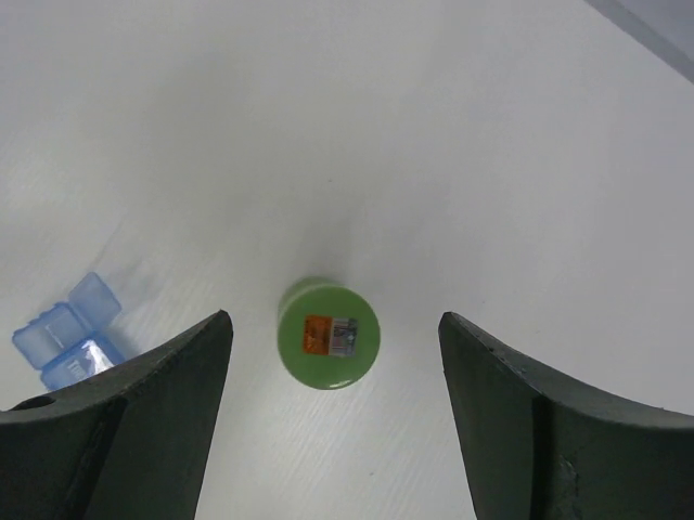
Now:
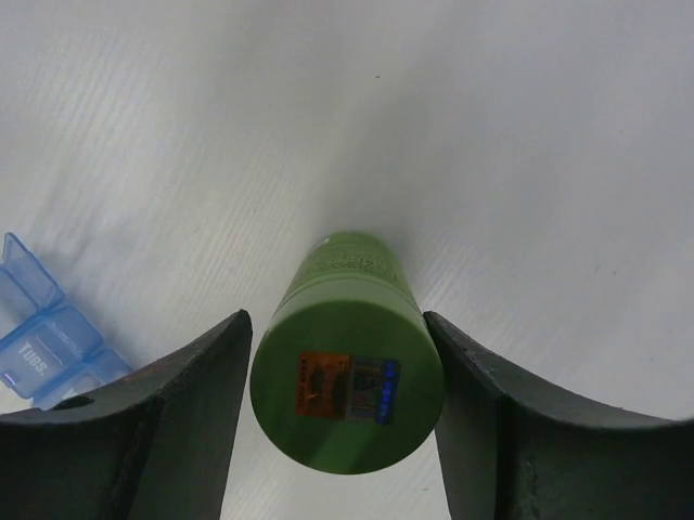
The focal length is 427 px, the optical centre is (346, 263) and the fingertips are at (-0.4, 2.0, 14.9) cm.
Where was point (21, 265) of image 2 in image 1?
[89, 297]
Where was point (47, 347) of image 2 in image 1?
[91, 363]
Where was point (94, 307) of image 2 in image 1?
[123, 337]
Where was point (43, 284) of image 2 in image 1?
[107, 309]
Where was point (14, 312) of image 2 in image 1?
[57, 339]
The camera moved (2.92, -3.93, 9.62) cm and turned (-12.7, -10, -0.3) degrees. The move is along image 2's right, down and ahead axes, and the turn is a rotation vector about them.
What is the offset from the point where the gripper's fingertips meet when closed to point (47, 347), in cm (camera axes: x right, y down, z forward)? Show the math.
Match in image 1: (91, 363)
Lens distortion: small
With the camera's turn undone = (91, 363) rotated by (12.7, 10, 0.3) degrees = (188, 261)
Shift in x = 188 - 47 = 141 px
Pixels from centre = 188 - 346 = -158 px
Depth = (focal length · move right - pixels from centre · move ahead) / shift = (427 · 2.92 - (-158) · 9.62) / 141 = (1246.84 - (-1519.96)) / 141 = 2766.8 / 141 = 19.6 cm
Right of the camera ≈ -14.0 cm
Down from the camera ≈ 3.9 cm
From the fingertips = (right, down, depth) - fingertips = (-14.0, 3.9, 19.6) - (-0.4, 2.0, 14.9) = (-13.6, 1.9, 4.7) cm
Would the fingertips close on that exact spot? no
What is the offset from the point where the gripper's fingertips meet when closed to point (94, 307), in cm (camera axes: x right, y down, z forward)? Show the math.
Match in image 1: (123, 337)
Lens distortion: small
With the camera's turn undone = (123, 337) rotated by (12.7, 10, 0.3) degrees = (213, 239)
Shift in x = 213 - 94 = 119 px
Pixels from centre = 213 - 346 = -133 px
Depth = (focal length · move right - pixels from centre · move ahead) / shift = (427 · 2.92 - (-133) · 9.62) / 119 = (1246.84 - (-1279.46)) / 119 = 2526.3 / 119 = 21.2 cm
Right of the camera = (x - centre x) · depth / focal length = (94 - 346) · 21.2 / 427 = -12.5 cm
Down from the camera = (y - centre y) · depth / focal length = (307 - 263) · 21.2 / 427 = 2.2 cm
From the fingertips = (right, down, depth) - fingertips = (-12.5, 2.2, 21.2) - (-0.4, 2.0, 14.9) = (-12.1, 0.2, 6.3) cm
Would the fingertips close on that exact spot? no
